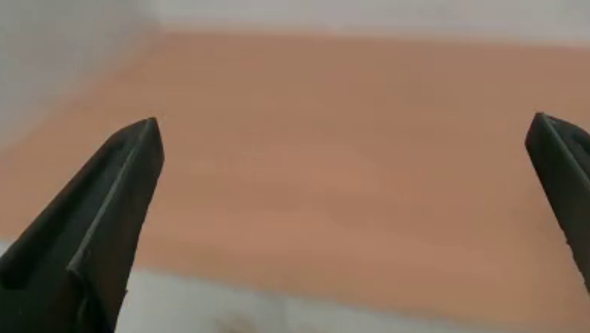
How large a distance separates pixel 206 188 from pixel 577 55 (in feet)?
1.999

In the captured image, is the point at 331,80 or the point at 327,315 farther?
the point at 331,80

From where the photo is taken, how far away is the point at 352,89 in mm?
692

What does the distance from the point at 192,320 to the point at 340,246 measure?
17.3cm

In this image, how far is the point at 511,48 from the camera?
0.776 meters

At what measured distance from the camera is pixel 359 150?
58.0cm

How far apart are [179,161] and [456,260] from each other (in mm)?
326

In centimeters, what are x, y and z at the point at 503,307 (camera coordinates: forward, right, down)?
(39.8, 17.1, 11.5)

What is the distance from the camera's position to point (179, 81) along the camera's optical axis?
74.1 centimetres

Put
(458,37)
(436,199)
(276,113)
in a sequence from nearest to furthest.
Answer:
(436,199)
(276,113)
(458,37)

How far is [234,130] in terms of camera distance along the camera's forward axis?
62.7 cm

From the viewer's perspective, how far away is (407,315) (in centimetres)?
40.5

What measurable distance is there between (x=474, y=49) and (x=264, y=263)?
1.746 feet

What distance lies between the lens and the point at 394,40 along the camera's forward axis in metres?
0.823

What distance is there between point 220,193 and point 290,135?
0.127m

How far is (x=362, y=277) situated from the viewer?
17.05 inches

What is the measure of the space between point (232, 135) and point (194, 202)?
125mm

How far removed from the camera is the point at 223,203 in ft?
1.701

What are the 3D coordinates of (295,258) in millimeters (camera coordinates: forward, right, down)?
(453, 1, 84)

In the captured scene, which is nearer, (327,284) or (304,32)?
(327,284)

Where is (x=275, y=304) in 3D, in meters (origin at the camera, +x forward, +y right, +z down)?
(0.456, -0.018, 0.126)

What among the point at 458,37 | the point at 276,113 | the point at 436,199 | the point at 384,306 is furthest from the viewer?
the point at 458,37

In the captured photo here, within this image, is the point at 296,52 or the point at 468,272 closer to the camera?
the point at 468,272
